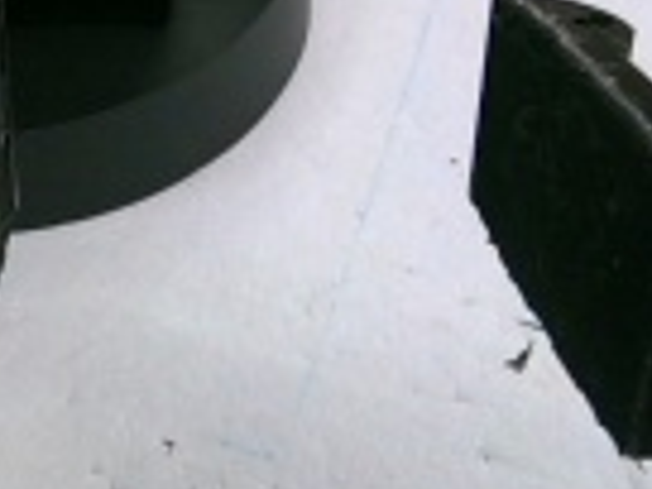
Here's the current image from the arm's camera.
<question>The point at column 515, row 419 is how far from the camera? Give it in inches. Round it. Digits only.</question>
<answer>8</answer>
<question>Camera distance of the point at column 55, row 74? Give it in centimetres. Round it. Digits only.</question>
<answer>25</answer>
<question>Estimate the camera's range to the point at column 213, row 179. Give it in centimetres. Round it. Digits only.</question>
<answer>23</answer>
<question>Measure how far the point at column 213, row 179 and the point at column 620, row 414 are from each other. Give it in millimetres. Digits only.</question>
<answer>147</answer>
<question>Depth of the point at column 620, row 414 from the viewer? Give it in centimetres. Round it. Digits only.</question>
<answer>9</answer>
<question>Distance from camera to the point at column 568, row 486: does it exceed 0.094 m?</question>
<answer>yes</answer>
